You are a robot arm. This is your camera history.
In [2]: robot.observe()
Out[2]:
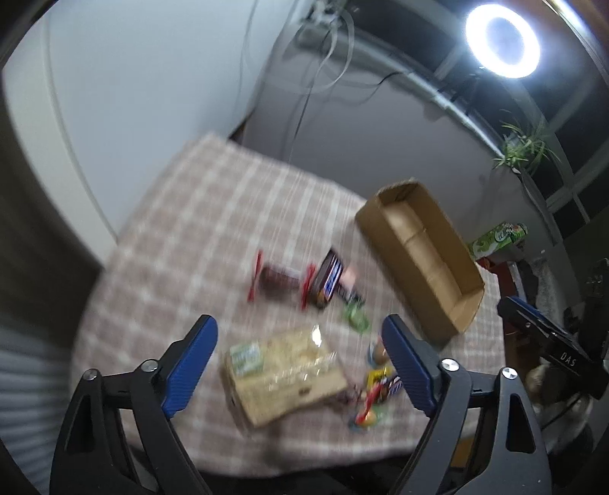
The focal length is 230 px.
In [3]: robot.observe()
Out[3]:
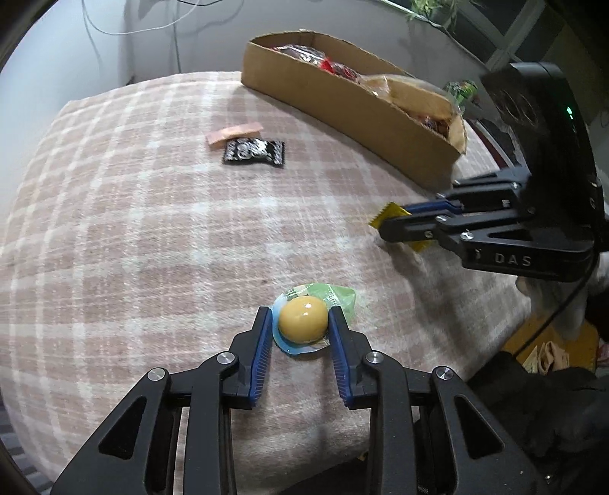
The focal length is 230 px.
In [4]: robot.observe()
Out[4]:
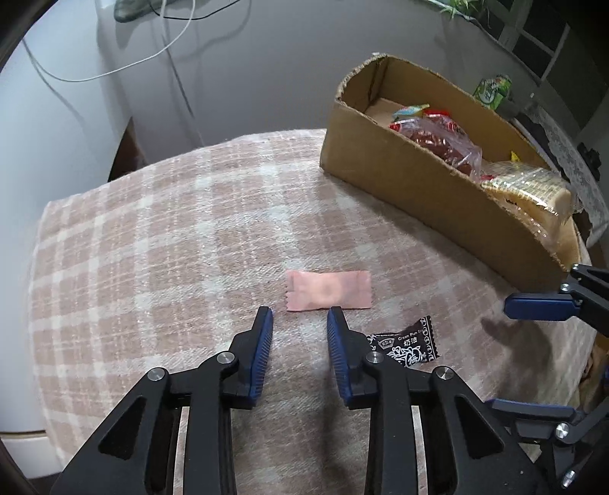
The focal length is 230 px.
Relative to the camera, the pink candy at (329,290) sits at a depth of 132 mm.
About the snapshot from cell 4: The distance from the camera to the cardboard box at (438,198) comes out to 123 mm.
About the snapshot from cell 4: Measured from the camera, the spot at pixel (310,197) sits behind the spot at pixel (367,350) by 73 mm.
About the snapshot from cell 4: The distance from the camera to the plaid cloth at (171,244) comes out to 134 mm.
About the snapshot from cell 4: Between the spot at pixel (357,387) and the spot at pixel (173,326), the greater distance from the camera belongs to the spot at pixel (173,326).
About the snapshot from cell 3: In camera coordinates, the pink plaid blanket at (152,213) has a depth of 138 mm.
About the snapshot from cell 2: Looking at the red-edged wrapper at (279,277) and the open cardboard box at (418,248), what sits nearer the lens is the red-edged wrapper.
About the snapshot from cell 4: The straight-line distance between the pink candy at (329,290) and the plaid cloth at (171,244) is 103 mm.
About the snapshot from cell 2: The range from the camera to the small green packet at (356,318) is 297 mm.
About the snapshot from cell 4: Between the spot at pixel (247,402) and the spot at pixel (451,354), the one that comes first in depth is the spot at pixel (247,402).
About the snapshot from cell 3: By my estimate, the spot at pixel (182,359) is 109 mm from the camera.
